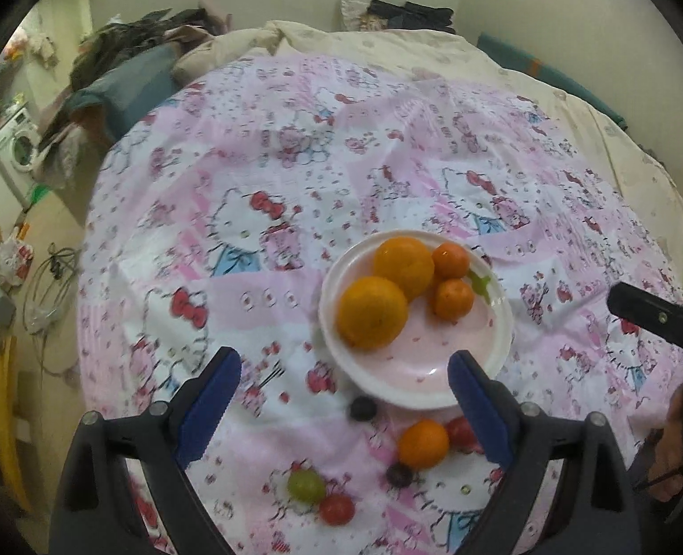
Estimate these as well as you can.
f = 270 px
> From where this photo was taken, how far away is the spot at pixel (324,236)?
12.1 in
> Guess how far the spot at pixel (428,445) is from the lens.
7.1 in
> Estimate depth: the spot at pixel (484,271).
11.1 in
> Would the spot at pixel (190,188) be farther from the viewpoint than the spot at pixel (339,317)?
yes
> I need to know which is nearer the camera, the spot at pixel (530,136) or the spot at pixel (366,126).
the spot at pixel (366,126)
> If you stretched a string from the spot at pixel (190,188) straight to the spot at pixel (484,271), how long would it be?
15.0 in
